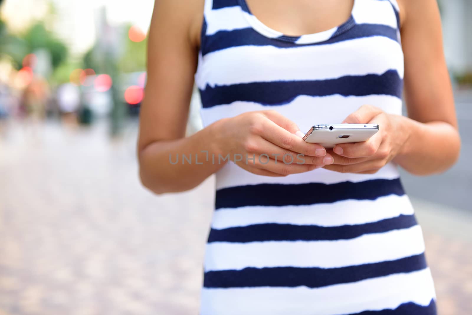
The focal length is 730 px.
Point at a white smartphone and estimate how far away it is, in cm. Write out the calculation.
Pixel: (339, 134)
Opposite edges: (303, 137), (377, 130)
Size in the image = √((377 − 303)² + (137 − 130)²) = 74 px
Physical size ≈ 10.0 cm
Depth = focal length × physical size / size in the image = 730 × 10.0 / 74 = 98.6 cm
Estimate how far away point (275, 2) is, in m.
1.164
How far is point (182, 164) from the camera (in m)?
1.202
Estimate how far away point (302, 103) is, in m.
1.140
